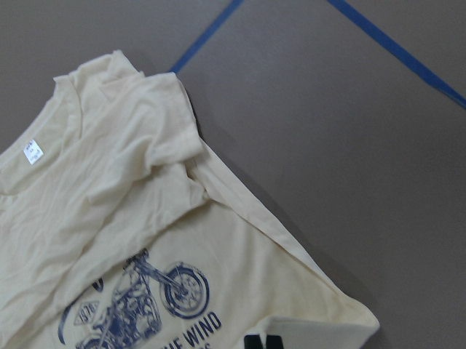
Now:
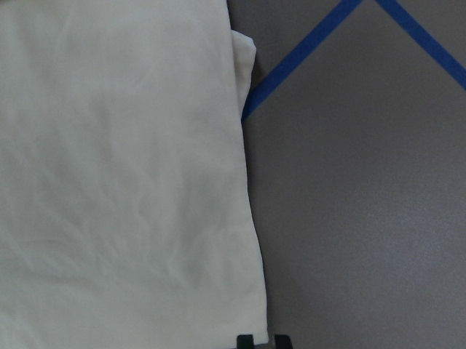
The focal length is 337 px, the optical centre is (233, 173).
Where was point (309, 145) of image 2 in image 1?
out of view
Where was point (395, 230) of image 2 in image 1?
out of view
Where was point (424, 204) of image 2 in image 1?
out of view
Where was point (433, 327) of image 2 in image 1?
out of view
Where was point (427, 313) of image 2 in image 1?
out of view
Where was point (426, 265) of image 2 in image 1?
out of view
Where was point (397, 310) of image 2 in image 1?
out of view
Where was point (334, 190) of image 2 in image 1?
out of view
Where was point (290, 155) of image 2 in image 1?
out of view
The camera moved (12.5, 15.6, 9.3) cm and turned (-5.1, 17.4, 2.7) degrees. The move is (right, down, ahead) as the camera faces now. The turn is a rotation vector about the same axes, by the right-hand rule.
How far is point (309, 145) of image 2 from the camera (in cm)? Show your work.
Same point in image 1: out of view, so can't triangulate
Depth ≈ 22.4 cm
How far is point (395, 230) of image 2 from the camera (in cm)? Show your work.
Same point in image 1: out of view, so can't triangulate
Depth ≈ 22.4 cm
